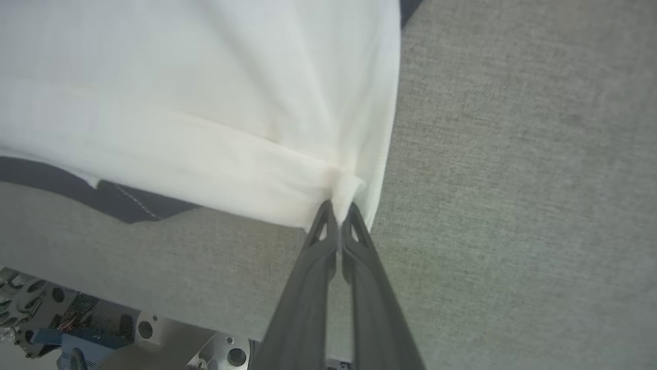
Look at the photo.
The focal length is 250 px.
For this image, determine the depth of the spot at pixel (508, 30).
Approximately 9.5 centimetres.
Estimate how far the spot at pixel (582, 15) lies from the spot at pixel (446, 36) in the physical scene.
Approximately 5.4 centimetres.
How far away does the spot at pixel (486, 28) sit from the point where this was shot?
Approximately 9.6 centimetres.
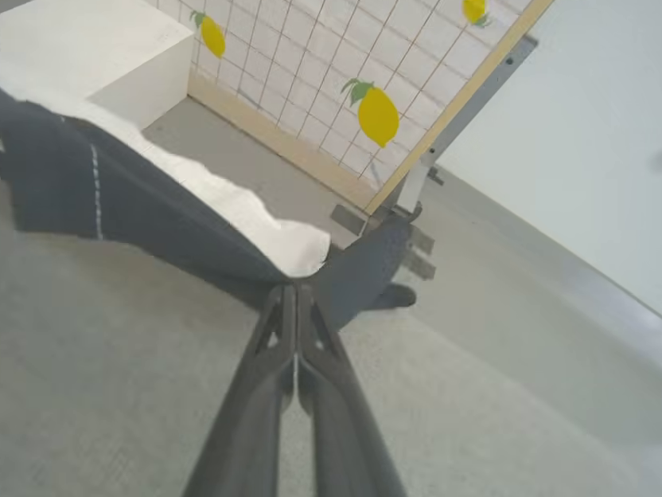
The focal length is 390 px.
For this image, determine the depth of the spot at pixel (204, 344).
Approximately 21.5 centimetres.
Estimate how far the spot at pixel (364, 42) lies from the spot at pixel (105, 377) in the physical scene.
Approximately 55.5 centimetres.
How far away does the spot at pixel (105, 377) sit from the point where this was shot?
Approximately 18.5 centimetres.
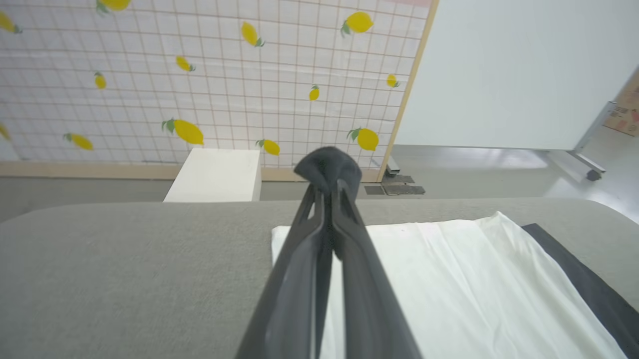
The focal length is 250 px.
For this image, determine the depth of the spot at pixel (110, 155).
Approximately 76.2 centimetres.
Estimate how far the spot at pixel (435, 211) lies from the spot at pixel (179, 92) in the physical scene.
Approximately 68.3 centimetres.
How far away does the spot at pixel (435, 211) sit from the point where this was shot?
Approximately 37.4 centimetres.
